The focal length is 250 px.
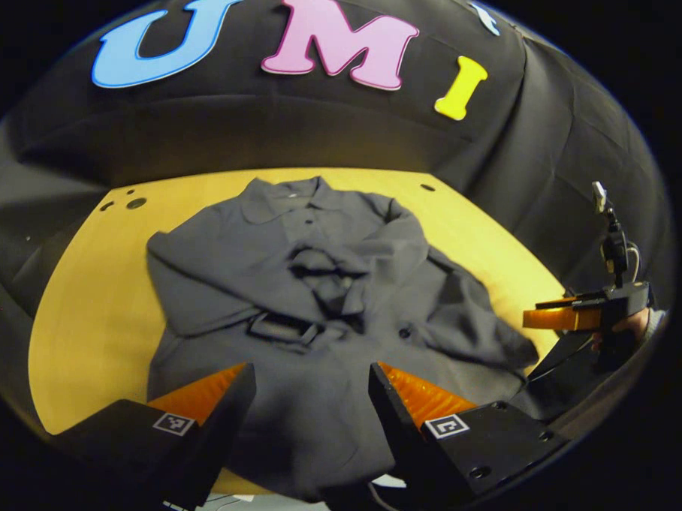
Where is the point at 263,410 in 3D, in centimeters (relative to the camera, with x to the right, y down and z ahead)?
(-6.6, 16.0, 16.8)

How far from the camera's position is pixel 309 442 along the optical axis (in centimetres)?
15.1

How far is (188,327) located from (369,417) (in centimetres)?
20.9

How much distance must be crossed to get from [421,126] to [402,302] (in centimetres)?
64.2

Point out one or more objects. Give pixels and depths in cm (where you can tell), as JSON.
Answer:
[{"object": "grey garment", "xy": [315, 317], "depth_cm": 22.7}, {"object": "yellow table", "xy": [90, 317]}]

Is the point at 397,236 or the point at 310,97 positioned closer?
the point at 397,236

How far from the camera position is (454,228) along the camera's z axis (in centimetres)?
55.9

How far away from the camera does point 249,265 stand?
261 millimetres

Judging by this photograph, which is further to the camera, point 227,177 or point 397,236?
point 227,177

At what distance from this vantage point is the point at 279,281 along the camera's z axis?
245 millimetres

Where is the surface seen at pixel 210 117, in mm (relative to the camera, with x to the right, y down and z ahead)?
(-284, -365, 404)

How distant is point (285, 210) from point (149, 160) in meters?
0.415

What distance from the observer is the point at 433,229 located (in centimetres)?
52.8

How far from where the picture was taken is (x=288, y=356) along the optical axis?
218 millimetres

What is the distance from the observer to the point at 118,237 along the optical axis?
1.025 feet

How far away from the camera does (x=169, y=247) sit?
261 millimetres

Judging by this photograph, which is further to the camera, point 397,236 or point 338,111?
point 338,111

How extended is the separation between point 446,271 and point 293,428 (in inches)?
13.80
